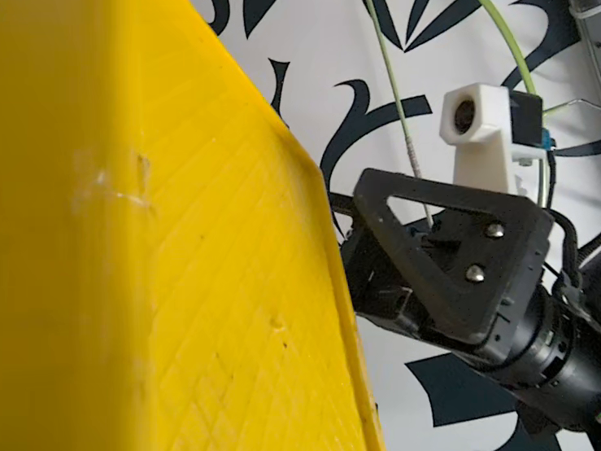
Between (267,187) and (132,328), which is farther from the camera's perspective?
(267,187)

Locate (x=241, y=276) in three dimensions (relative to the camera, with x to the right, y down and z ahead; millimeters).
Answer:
(-19, 14, 165)

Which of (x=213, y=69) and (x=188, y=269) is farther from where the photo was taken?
(x=213, y=69)

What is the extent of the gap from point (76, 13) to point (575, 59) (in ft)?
1.741

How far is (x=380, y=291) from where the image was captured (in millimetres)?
311

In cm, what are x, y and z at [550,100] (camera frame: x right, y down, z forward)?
(23.3, -11.6, 57.6)

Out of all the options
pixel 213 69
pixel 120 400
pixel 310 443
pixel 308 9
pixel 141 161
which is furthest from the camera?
pixel 308 9

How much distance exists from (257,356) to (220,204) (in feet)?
0.141

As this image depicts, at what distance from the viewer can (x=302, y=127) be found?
605 millimetres

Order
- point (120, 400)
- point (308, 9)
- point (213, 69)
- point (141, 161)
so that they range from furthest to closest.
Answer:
point (308, 9), point (213, 69), point (141, 161), point (120, 400)

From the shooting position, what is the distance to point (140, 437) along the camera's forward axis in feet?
0.316

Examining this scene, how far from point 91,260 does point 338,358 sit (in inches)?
5.87

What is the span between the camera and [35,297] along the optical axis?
0.106 m

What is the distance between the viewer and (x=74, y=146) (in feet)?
0.387

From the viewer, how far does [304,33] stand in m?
0.561

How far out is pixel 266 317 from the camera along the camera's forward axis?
17.2 centimetres

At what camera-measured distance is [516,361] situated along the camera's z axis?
0.312 metres

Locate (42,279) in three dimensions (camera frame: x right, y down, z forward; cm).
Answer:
(-5.4, 1.1, 10.7)

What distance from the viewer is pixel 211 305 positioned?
0.140 metres

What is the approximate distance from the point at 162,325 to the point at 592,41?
52.6cm

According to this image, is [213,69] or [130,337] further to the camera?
[213,69]

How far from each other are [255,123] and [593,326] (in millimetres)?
220

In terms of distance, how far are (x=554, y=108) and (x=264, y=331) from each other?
1.484 feet
